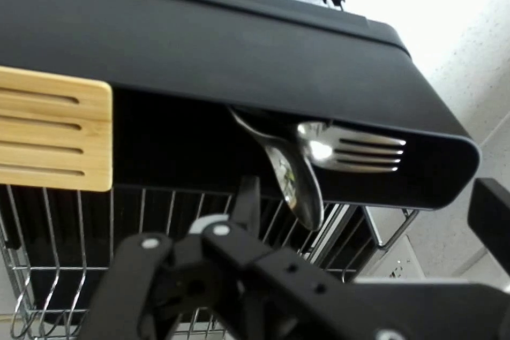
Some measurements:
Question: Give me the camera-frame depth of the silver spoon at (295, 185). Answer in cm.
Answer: I'd say 20.7 cm.

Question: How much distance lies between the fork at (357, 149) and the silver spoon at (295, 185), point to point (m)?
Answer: They're about 0.038 m apart.

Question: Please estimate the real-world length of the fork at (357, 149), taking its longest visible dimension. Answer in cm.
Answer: Best guess, 5.4 cm.

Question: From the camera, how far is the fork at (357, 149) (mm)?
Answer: That's 196 mm.

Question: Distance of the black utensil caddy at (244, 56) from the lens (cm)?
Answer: Close to 20.4 cm.

